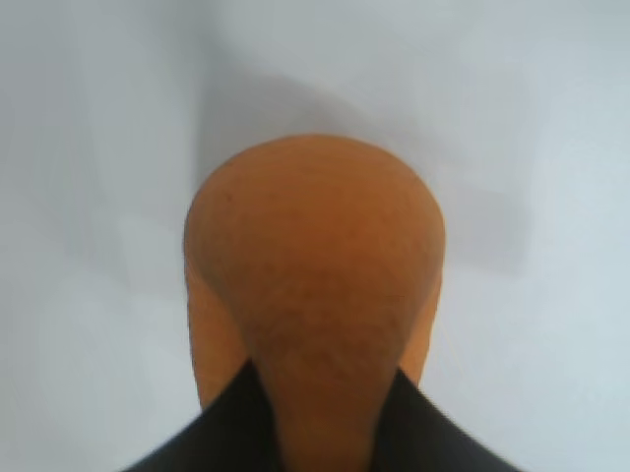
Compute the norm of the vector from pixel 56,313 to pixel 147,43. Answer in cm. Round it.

9

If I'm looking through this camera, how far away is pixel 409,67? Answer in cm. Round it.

13

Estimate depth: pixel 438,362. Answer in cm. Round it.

16

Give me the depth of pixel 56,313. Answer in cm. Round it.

17

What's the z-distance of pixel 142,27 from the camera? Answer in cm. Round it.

14

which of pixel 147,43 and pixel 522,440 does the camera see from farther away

pixel 522,440

